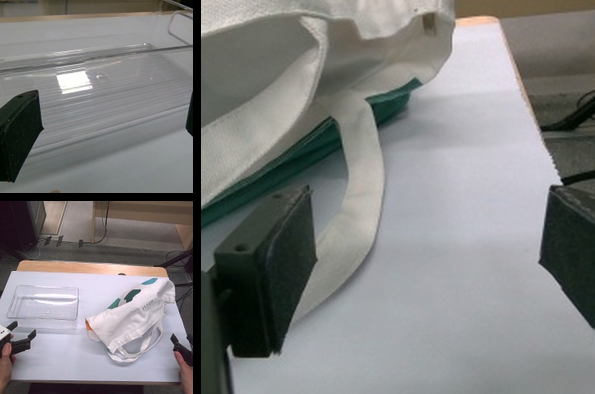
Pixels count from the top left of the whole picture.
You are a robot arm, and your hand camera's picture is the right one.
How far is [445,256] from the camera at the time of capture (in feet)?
0.55

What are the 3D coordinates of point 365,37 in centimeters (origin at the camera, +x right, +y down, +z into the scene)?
(-1.8, -9.2, 20.5)

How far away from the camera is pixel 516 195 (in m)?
0.19

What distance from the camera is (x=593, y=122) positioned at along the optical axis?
136.5 cm

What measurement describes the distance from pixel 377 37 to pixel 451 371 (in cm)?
18.1

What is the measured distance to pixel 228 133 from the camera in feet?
0.50

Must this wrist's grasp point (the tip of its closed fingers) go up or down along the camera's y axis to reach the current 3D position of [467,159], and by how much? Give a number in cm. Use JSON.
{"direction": "up", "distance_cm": 2.9}

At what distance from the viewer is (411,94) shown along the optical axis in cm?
29.3

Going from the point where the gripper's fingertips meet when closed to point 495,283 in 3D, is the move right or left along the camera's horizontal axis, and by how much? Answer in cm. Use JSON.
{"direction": "right", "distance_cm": 3.0}

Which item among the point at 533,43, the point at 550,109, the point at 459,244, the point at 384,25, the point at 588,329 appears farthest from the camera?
the point at 533,43

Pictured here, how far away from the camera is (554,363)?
0.409 ft

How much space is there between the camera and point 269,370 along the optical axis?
142 millimetres

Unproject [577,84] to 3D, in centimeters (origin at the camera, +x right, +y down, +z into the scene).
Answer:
(84.2, -52.6, 163.5)

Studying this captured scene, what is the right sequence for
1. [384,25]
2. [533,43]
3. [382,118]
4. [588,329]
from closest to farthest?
[588,329] < [384,25] < [382,118] < [533,43]

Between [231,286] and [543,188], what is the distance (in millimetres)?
164

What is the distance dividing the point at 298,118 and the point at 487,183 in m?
0.11

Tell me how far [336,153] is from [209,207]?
0.277 feet

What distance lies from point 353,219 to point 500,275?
0.265 feet

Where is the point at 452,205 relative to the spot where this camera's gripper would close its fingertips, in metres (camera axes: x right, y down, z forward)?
(0.017, -0.002, 0.079)

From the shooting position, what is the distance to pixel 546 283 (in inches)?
5.84

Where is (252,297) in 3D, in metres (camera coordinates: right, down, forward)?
(-0.029, 0.020, 0.071)

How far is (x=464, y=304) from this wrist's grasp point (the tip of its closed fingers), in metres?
0.05

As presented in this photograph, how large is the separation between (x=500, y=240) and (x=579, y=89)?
5.610 ft

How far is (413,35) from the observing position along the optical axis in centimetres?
22.8

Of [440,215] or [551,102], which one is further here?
[551,102]

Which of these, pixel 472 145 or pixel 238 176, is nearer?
pixel 238 176

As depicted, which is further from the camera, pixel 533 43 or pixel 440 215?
pixel 533 43
